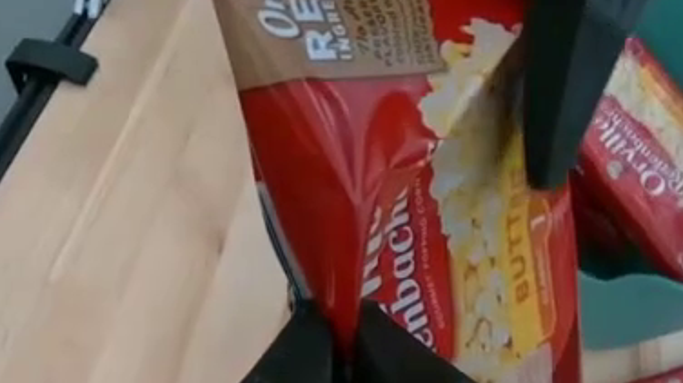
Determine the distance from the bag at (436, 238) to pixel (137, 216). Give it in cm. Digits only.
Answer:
27.9
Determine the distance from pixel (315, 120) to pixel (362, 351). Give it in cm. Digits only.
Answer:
3.6
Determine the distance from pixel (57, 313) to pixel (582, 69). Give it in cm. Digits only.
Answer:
29.9
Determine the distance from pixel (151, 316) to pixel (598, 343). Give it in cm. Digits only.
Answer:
25.9
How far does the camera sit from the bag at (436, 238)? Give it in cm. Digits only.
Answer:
12.1
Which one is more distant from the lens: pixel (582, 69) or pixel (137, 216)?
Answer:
pixel (137, 216)
